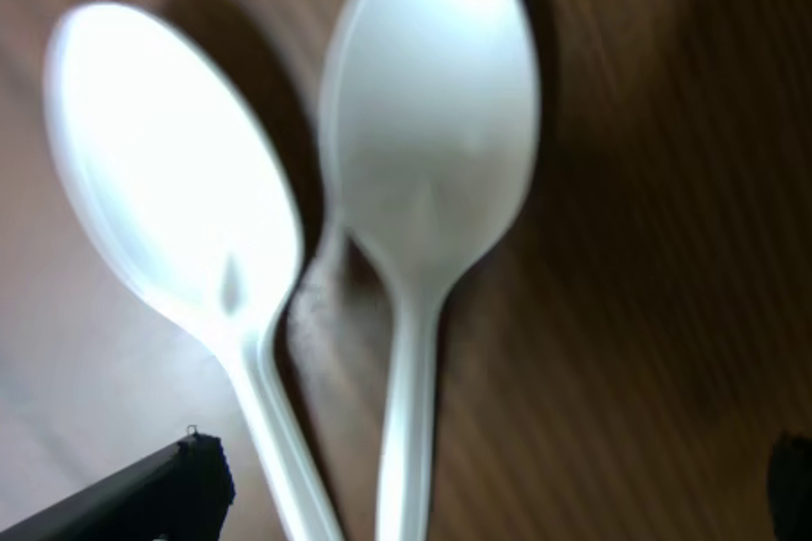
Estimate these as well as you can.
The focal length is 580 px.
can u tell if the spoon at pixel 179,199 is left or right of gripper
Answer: left
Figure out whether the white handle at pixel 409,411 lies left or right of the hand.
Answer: left
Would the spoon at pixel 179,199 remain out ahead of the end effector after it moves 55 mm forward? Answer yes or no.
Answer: No
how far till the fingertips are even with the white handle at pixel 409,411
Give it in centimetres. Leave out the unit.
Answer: 3.3
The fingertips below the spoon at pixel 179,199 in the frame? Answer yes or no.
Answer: Yes
